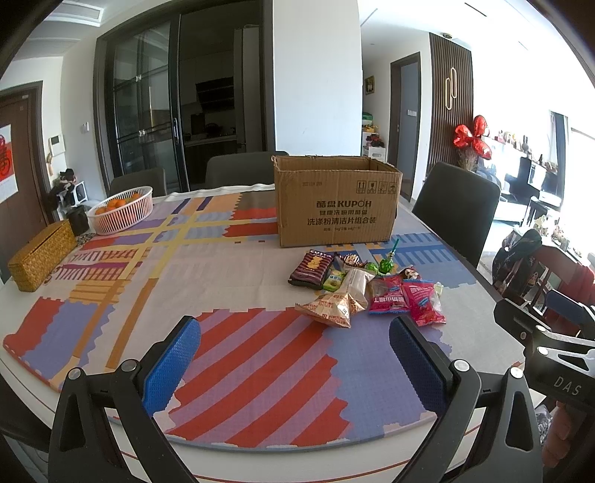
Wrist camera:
Operator: What's the 3D distance the point at 458,355 to the point at 450,107?
Robot: A string stretched from the point at 458,355 to the point at 450,107 would measure 279 cm.
Operator: How big is the depth gap between the point at 450,107 and the point at 143,342?
Robot: The depth gap between the point at 143,342 and the farther point at 450,107 is 149 cm.
Operator: What is the distance between the camera and the point at 394,189?
Robot: From the viewpoint of this photo, the point at 394,189 is 38 cm away.
Operator: Depth of the point at 288,295 from the viewer?
Robot: The point at 288,295 lies at roughly 33 cm from the camera.
